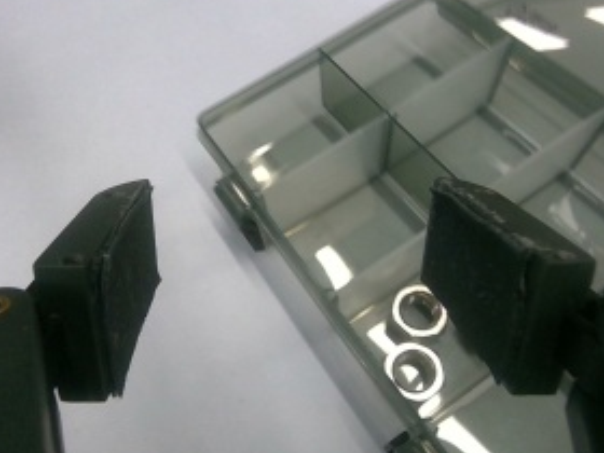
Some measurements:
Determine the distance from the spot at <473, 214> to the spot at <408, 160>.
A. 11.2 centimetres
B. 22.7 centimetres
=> A
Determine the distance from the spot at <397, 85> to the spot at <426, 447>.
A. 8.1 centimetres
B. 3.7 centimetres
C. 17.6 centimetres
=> C
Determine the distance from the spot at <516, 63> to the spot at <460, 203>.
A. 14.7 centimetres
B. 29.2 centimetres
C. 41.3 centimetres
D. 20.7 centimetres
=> A
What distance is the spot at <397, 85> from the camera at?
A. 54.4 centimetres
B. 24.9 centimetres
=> B
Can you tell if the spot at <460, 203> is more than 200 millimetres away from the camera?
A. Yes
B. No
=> B
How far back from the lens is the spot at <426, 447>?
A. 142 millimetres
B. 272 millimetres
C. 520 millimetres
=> A
